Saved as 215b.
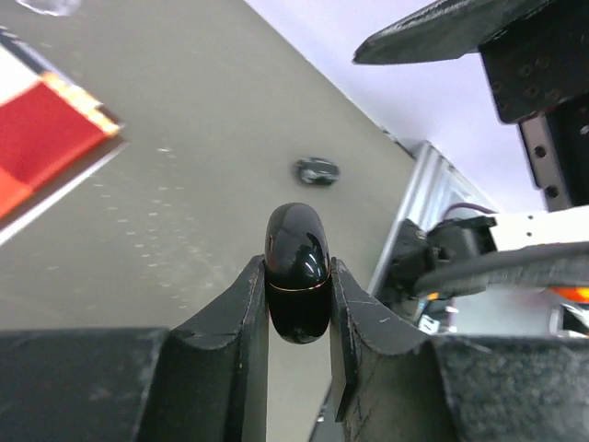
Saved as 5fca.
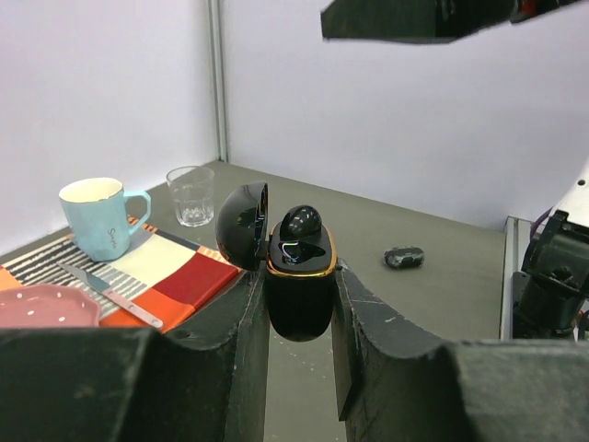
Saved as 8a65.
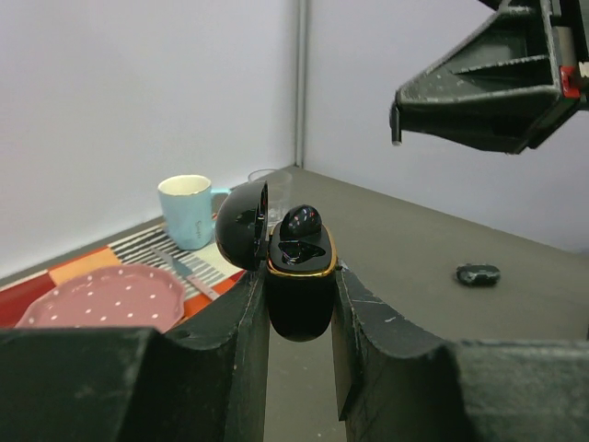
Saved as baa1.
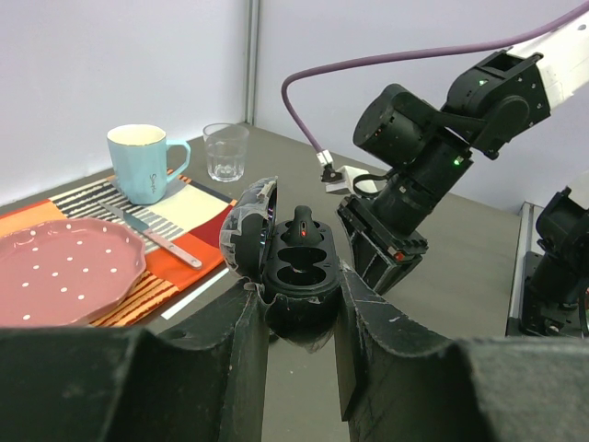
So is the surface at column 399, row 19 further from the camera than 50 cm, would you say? Yep.
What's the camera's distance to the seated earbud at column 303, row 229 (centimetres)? 13.6 cm from the camera.
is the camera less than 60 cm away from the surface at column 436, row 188 Yep.
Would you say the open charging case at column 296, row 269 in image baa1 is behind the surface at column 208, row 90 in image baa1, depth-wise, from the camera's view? Nope.
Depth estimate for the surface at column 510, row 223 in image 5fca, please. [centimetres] The camera is 71.4 cm from the surface at column 510, row 223 in image 5fca.
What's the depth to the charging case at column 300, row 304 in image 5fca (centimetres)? 11.7 cm or so.
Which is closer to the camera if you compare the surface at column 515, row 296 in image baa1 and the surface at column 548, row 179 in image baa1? That would be the surface at column 515, row 296 in image baa1.
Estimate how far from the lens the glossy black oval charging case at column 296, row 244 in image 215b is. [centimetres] The depth is 12.0 cm.
